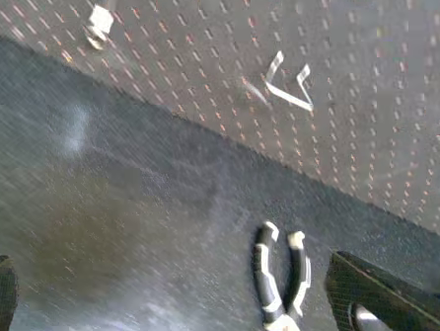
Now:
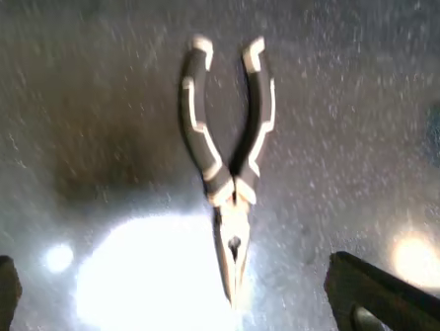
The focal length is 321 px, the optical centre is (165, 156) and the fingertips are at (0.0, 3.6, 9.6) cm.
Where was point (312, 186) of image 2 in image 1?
out of view
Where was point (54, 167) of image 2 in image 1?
[174, 280]
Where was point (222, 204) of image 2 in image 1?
out of view
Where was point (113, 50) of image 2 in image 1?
[220, 216]
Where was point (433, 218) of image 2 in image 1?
out of view
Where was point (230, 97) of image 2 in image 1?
[281, 261]
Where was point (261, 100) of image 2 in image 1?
[301, 266]
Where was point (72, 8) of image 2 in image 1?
[202, 186]
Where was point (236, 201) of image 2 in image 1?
out of view
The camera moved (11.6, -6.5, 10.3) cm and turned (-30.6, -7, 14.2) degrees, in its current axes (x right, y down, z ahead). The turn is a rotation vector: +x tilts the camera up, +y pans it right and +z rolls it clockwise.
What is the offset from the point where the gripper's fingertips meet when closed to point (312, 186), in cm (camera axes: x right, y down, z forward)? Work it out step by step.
Match in image 1: out of view, so can't triangulate
Estimated depth: about 21.4 cm
Right of the camera = (x - centre x) * depth / focal length = (312 - 165) * 21.4 / 321 = 9.8 cm
Down from the camera = (y - centre y) * depth / focal length = (186 - 156) * 21.4 / 321 = 2.0 cm
From the fingertips = (right, down, depth) - fingertips = (9.8, 2.0, 21.4) - (0.0, 3.6, 9.6) = (9.8, -1.6, 11.8) cm
Between the fingers? no
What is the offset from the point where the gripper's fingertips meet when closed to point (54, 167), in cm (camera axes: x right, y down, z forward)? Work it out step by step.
Match in image 1: (174, 280)
Lens distortion: small
Without the rotation = (174, 280) rotated by (30.6, 7, -14.2) degrees = (221, 94)
Shift in x = 221 - 54 = 167 px
Pixels from centre = 221 - 165 = 56 px
Depth = (focal length * move right - pixels from centre * move ahead) / shift = (321 * 11.6 - 56 * 10.3) / 167 = (3723.6 - 576.8) / 167 = 3146.8 / 167 = 18.8 cm
Right of the camera = (x - centre x) * depth / focal length = (54 - 165) * 18.8 / 321 = -6.5 cm
Down from the camera = (y - centre y) * depth / focal length = (167 - 156) * 18.8 / 321 = 0.6 cm
From the fingertips = (right, down, depth) - fingertips = (-6.5, 0.6, 18.8) - (0.0, 3.6, 9.6) = (-6.5, -3.0, 9.2) cm
Between the fingers? no
